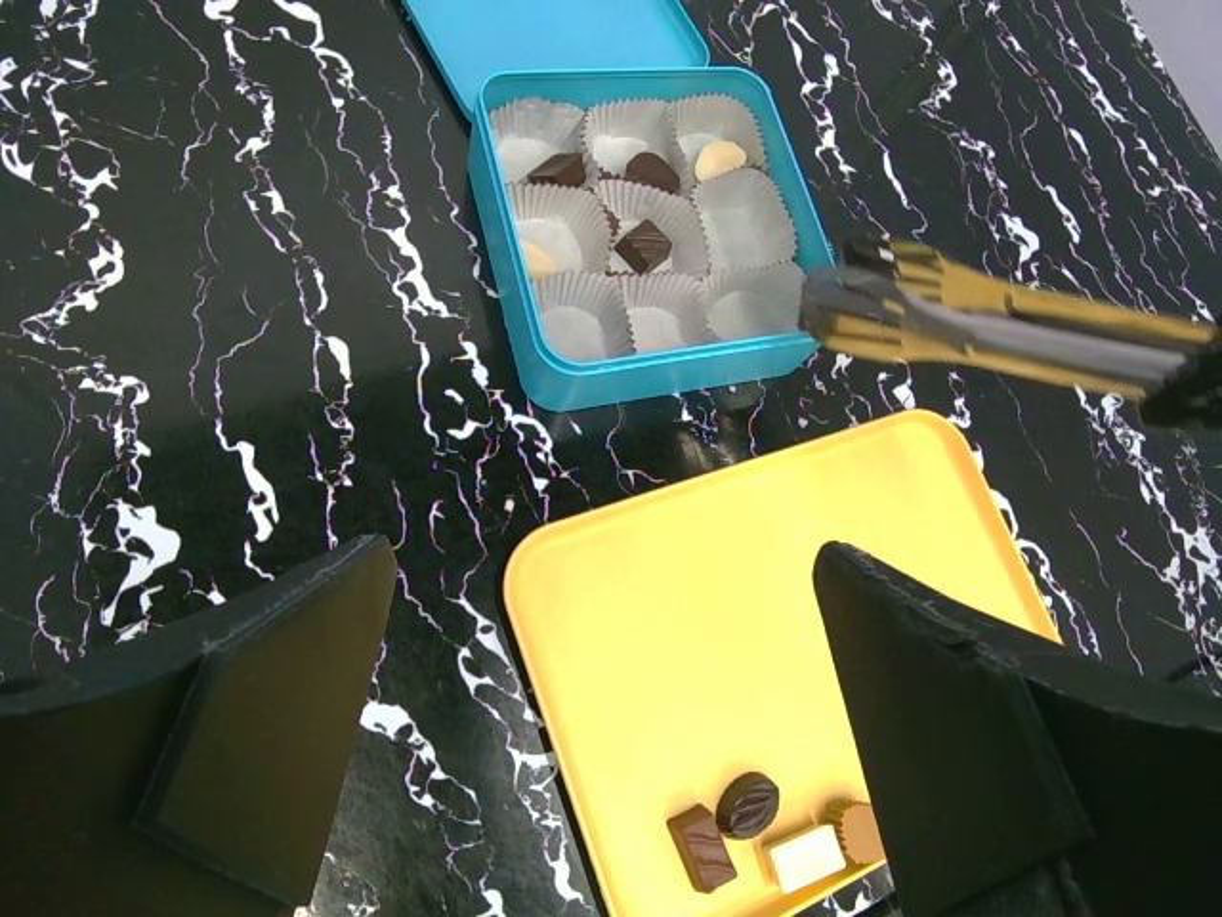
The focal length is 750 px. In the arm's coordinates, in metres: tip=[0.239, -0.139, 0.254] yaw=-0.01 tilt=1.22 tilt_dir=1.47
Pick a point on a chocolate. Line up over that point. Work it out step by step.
Chocolate: at (749, 807)
Where the gripper would land: (488, 660)
Gap right in the picture ≈ 0.132 m
Gap up in the picture ≈ -0.068 m
Picture right, in the arm's axes = (cos(yaw), sin(yaw)) = (cos(-0.01), sin(-0.01)) = (1.000, -0.010)
Picture up, in the arm's axes = (-sin(yaw), cos(yaw)) = (0.010, 1.000)
Move = gap right × picture right + gap up × picture up = 0.132 × (1.000, -0.010) + (-0.068) × (0.010, 1.000) = (0.131, -0.069) m
Goal = tip + move = (0.239, -0.139) + (0.131, -0.069) = (0.370, -0.208) m
Distance to move = √(0.131² + (-0.069)²) = 0.148 m
Lined up before the move (within 0.02 m)? 0.148 ≥ 0.02, so no
